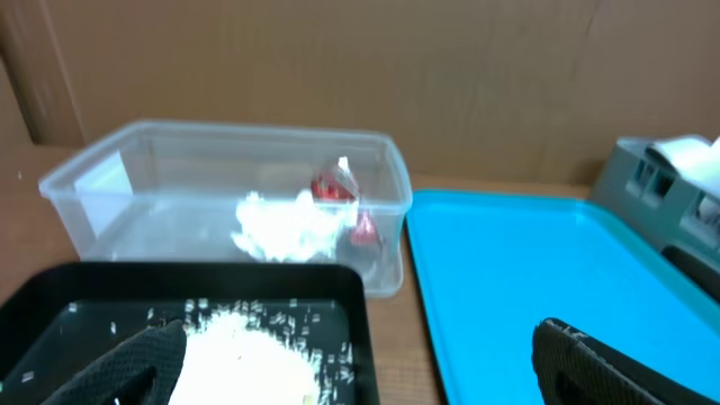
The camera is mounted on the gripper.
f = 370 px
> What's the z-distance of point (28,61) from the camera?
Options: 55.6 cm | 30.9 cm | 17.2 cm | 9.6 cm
55.6 cm
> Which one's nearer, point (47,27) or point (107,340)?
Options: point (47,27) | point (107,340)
point (107,340)
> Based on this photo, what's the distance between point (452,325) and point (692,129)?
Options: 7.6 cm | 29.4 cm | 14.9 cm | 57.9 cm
57.9 cm
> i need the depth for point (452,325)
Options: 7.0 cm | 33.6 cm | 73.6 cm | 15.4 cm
33.6 cm
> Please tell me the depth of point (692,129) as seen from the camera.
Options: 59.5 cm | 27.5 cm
59.5 cm
